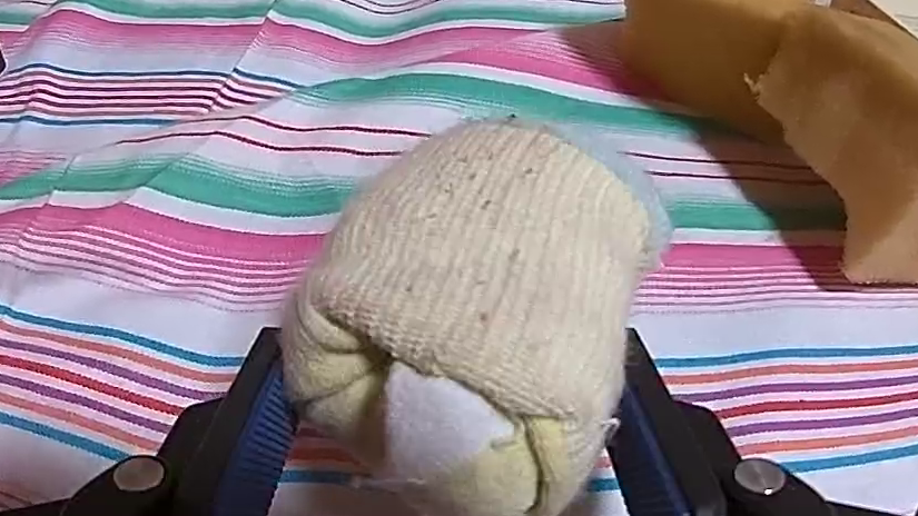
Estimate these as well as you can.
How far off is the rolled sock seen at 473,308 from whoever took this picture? The camera is 9 cm from the rolled sock seen at 473,308.
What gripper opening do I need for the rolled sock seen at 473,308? 5 cm
